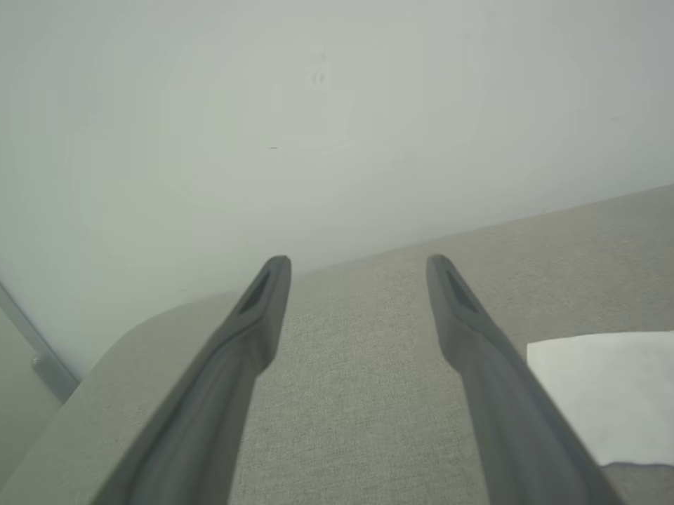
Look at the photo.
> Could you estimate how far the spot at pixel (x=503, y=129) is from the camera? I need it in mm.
The spot at pixel (x=503, y=129) has a depth from the camera of 603 millimetres.
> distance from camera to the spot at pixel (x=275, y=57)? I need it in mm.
The range from the camera to the spot at pixel (x=275, y=57) is 551 millimetres.
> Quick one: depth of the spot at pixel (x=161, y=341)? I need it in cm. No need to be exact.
The spot at pixel (x=161, y=341) appears at a camera distance of 46 centimetres.
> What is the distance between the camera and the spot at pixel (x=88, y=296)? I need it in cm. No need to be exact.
The distance from the camera to the spot at pixel (x=88, y=296) is 74 centimetres.
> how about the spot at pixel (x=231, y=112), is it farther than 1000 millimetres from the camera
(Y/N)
N
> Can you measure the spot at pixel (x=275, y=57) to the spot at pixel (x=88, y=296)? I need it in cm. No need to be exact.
Straight-line distance, the spot at pixel (x=275, y=57) to the spot at pixel (x=88, y=296): 60 centimetres.
